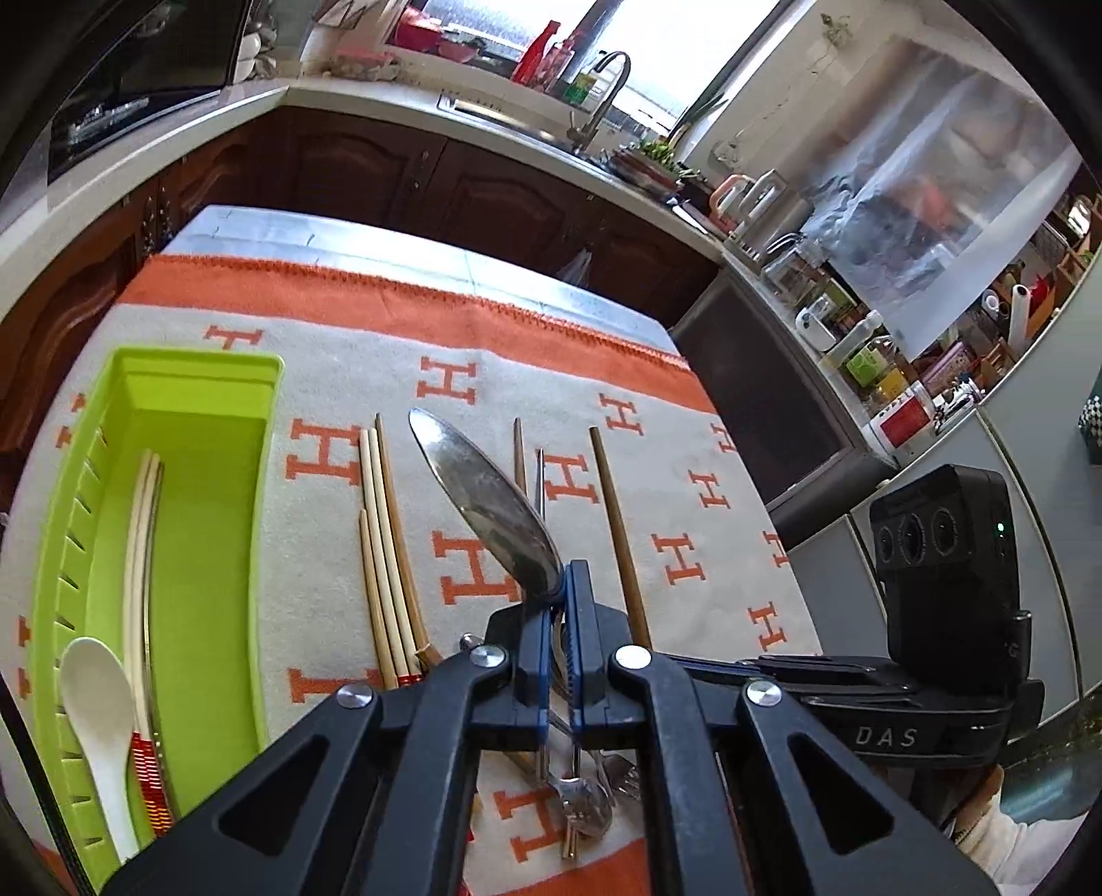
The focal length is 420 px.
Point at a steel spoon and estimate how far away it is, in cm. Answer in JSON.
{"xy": [481, 499], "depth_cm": 9.7}
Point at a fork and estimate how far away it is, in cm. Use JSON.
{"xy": [620, 771], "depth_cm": 19.4}
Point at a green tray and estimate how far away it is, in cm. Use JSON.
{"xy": [200, 523], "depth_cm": 16.3}
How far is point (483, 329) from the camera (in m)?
0.371
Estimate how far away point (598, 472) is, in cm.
33.8
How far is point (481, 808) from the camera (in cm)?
15.4
